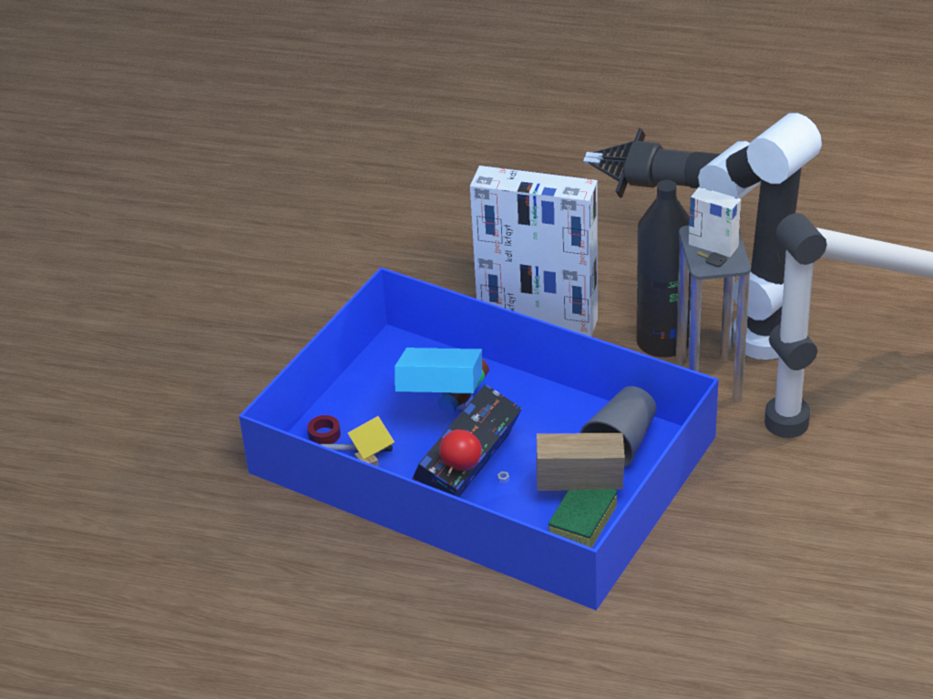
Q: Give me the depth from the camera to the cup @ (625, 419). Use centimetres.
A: The estimated depth of the cup @ (625, 419) from the camera is 290 cm.
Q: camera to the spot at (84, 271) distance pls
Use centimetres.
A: Looking through the camera, the spot at (84, 271) is about 338 cm away.
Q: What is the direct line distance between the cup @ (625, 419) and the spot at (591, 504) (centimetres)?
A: The estimated distance from the spot at (591, 504) to the cup @ (625, 419) is 15 cm.
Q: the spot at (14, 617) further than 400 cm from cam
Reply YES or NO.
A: NO
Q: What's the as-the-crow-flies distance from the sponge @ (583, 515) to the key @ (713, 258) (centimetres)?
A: The direct distance between the sponge @ (583, 515) and the key @ (713, 258) works out to 43 cm.
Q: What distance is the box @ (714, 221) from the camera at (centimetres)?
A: The box @ (714, 221) sits 287 cm from the camera.
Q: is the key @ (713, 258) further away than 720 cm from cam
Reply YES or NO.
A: NO
